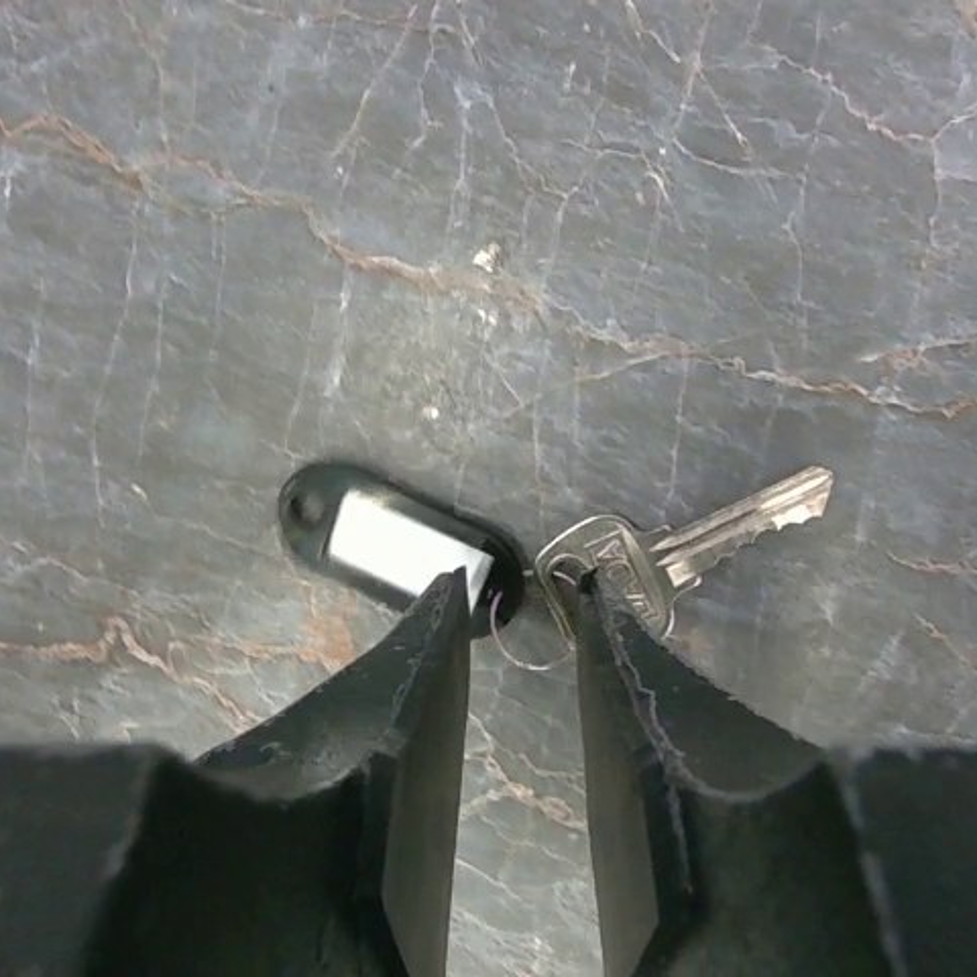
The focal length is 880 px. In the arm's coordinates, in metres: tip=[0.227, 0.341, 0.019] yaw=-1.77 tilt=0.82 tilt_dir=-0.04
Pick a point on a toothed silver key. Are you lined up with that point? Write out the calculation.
Toothed silver key: at (652, 564)
Spot straight below the gripper: (529, 581)
Gap right in the picture: about 0.022 m
Gap up in the picture: about 0.003 m
Picture right, in the arm's axes = (cos(yaw), sin(yaw)) = (cos(-1.77), sin(-1.77)) = (-0.198, -0.980)
Picture up, in the arm's axes = (-sin(yaw), cos(yaw)) = (0.980, -0.198)
Move = gap right * picture right + gap up * picture up = 0.022 * (-0.198, -0.980) + 0.003 * (0.980, -0.198) = (-0.001, -0.022) m
Target = tip + move = (0.227, 0.341) + (-0.001, -0.022) = (0.226, 0.319) m
Distance to move = sqrt((-0.001)^2 + (-0.022)^2) = 0.022 m
Lined up (within 0.02 m)? 0.022 >= 0.02, so no
